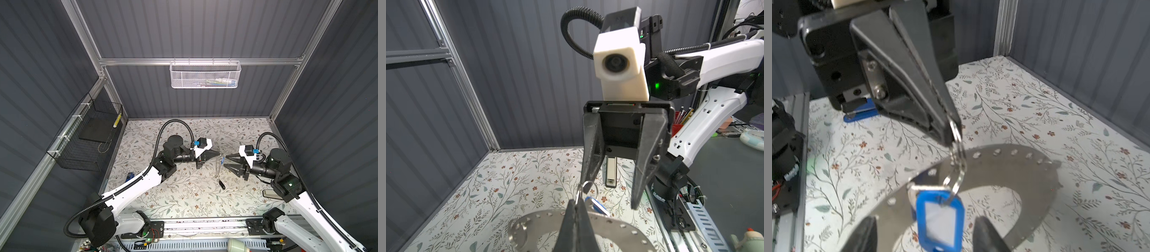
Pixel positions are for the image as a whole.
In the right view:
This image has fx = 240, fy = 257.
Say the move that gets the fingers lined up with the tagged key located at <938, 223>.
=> 6 millimeters right and 2 millimeters up
